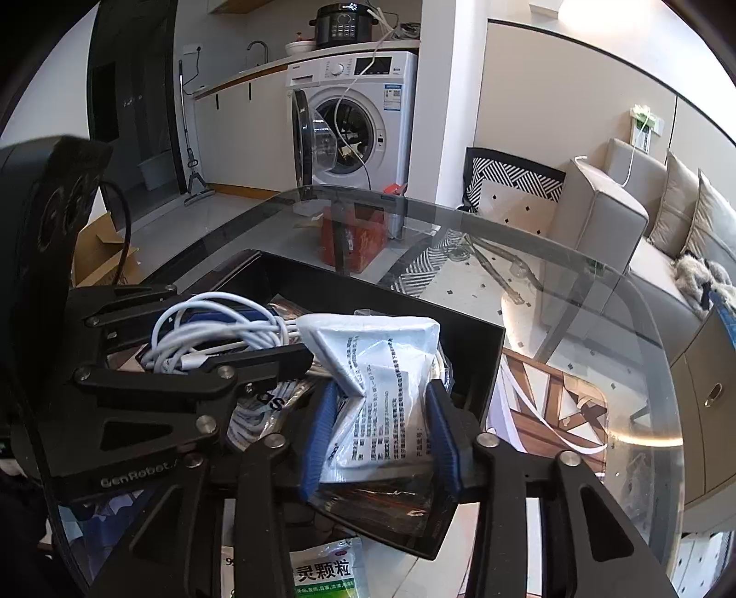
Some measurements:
**Figure out whether the surface at (377, 326) or the surface at (305, 141) is nearer the camera.
a: the surface at (377, 326)
b: the surface at (305, 141)**
a: the surface at (377, 326)

**Figure out whether the surface at (415, 100) or the surface at (495, 214) is nearer the camera.
a: the surface at (415, 100)
b: the surface at (495, 214)**
a: the surface at (415, 100)

**Figure out whether the surface at (548, 485) or the surface at (200, 186) is nearer the camera.
a: the surface at (548, 485)
b: the surface at (200, 186)**
a: the surface at (548, 485)

**what is distance of the surface at (422, 219) to the camera
a: 719mm
b: 451mm**
b: 451mm

**If you measured straight from the surface at (377, 326) to the surface at (422, 219) with a ruler, what would you get?
a: 701mm
b: 373mm**
b: 373mm

**Find the real distance, not the image one, between the surface at (495, 214) and the surface at (200, 186).
a: 2168mm
b: 972mm
c: 3237mm
d: 1452mm**
a: 2168mm

**distance the surface at (548, 485) and the surface at (305, 141)
a: 1424mm
b: 978mm**
b: 978mm

